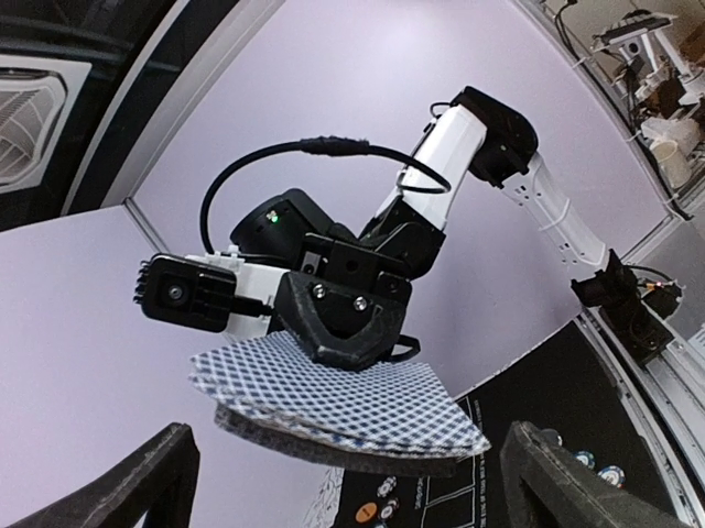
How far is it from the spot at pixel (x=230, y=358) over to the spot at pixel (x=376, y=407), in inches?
1.5in
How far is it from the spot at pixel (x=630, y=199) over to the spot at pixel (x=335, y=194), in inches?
25.1in
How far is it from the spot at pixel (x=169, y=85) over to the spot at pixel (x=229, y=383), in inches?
111.5in
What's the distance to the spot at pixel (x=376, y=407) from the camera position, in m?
0.088m
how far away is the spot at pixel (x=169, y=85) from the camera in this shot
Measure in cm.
227.3cm
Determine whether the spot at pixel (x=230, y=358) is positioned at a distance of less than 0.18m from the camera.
yes
